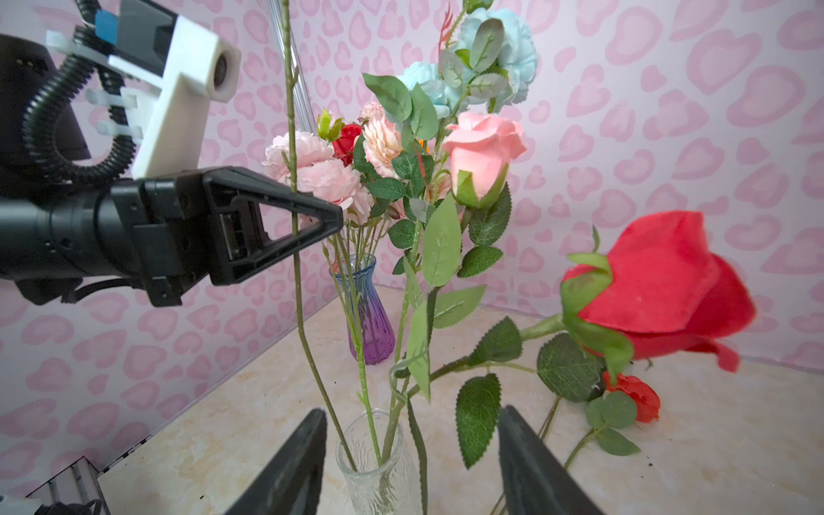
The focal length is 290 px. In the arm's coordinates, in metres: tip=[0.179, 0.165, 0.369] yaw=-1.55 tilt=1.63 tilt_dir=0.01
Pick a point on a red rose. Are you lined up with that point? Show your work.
Red rose: pixel (676, 301)
Where the gripper would land if lowered vertically: below the picture
Offset right in the picture ≈ 0.091 m
Offset up in the picture ≈ 0.010 m
Picture right, in the arm's axes = (cos(yaw), sin(yaw)) = (cos(-1.55), sin(-1.55)) = (0.021, -1.000)
Picture up, in the arm's axes = (-sin(yaw), cos(yaw)) = (1.000, 0.021)
Move = offset right × picture right + offset up × picture up = 0.091 × (0.021, -1.000) + 0.010 × (1.000, 0.021) = (0.012, -0.091) m
Goal = tip + move = (0.179, 0.165) + (0.012, -0.091) = (0.191, 0.074) m
Distance to move = √(0.012² + (-0.091)²) = 0.092 m
Lined up (within 0.02 m)? 0.092 ≥ 0.02, so no
